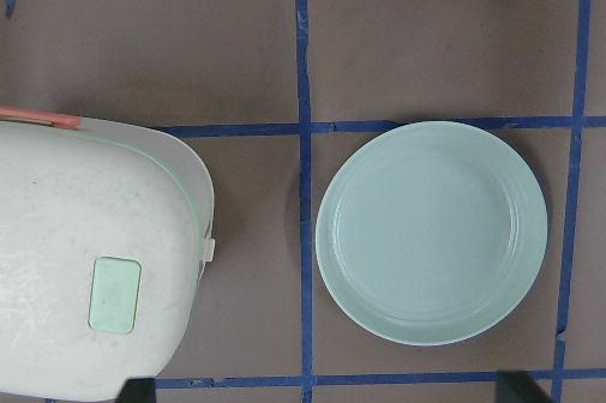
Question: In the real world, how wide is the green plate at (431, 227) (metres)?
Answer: 0.202

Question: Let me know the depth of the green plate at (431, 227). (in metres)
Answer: 0.492

